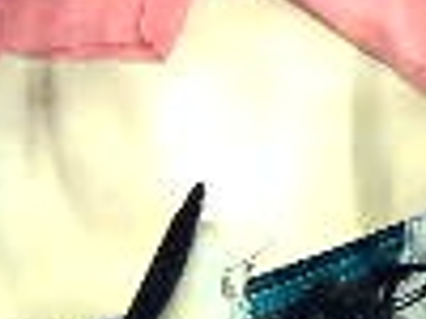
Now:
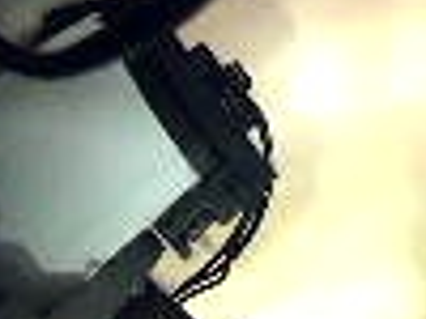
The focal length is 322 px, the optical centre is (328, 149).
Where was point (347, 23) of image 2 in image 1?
[203, 46]
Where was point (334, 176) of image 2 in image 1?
[183, 119]
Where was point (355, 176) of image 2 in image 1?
[194, 123]
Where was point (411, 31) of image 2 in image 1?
[235, 57]
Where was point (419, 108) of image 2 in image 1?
[234, 96]
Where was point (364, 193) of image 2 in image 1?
[197, 134]
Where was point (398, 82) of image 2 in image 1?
[224, 80]
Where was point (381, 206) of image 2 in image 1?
[206, 145]
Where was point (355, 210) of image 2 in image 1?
[191, 143]
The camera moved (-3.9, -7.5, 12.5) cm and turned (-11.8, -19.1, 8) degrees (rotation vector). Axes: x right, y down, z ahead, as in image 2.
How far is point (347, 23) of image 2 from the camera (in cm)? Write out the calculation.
Match in image 1: (203, 46)
Lens distortion: too large to triangulate
Depth ≈ 11.1 cm
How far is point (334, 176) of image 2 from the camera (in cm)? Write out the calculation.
Match in image 1: (183, 119)
Lens distortion: too large to triangulate
Depth ≈ 13.0 cm
